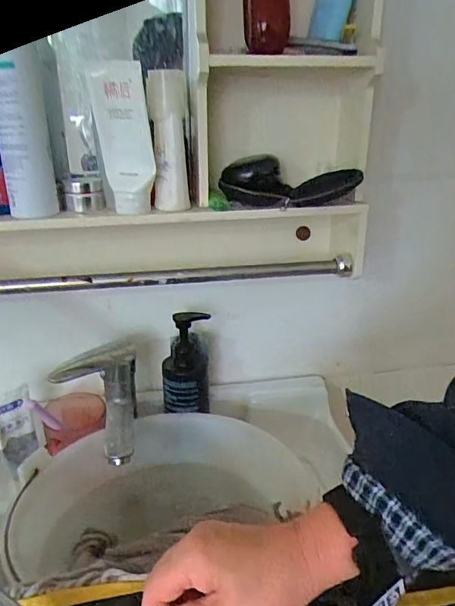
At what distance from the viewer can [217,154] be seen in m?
0.77

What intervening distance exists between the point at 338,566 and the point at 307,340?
44.8 centimetres

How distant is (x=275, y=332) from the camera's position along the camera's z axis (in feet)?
2.31

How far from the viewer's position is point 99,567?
37.9 cm

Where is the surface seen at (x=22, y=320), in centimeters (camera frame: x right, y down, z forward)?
(-26.7, 2.2, 62.7)

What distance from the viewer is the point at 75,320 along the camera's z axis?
2.099ft

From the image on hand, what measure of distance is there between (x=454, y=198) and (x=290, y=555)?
583 mm

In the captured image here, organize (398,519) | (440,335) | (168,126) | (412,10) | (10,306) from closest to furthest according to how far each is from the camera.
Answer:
(398,519) → (168,126) → (412,10) → (10,306) → (440,335)

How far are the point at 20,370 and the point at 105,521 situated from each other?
23.0cm

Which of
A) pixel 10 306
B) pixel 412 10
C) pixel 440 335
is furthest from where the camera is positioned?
pixel 440 335

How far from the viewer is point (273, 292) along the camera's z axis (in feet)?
2.17

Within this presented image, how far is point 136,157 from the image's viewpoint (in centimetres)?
48.8

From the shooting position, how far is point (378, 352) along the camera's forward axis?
0.78 meters

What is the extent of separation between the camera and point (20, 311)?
2.039 feet

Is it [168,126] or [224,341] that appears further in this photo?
[224,341]

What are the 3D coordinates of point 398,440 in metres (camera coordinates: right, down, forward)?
(0.122, 0.098, 0.343)

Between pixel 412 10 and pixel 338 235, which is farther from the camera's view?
pixel 338 235

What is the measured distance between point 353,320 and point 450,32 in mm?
407

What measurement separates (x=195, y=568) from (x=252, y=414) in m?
0.40

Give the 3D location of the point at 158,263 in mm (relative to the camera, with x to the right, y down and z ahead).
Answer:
(-92, -52, 636)

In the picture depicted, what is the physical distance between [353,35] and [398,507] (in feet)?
1.61

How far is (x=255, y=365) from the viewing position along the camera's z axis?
2.362 feet
